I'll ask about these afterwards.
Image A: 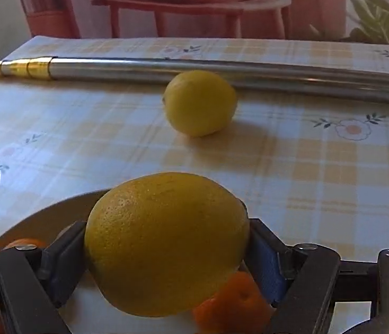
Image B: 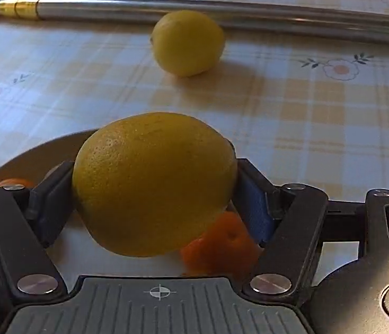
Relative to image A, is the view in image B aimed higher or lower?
lower
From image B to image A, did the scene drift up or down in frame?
down
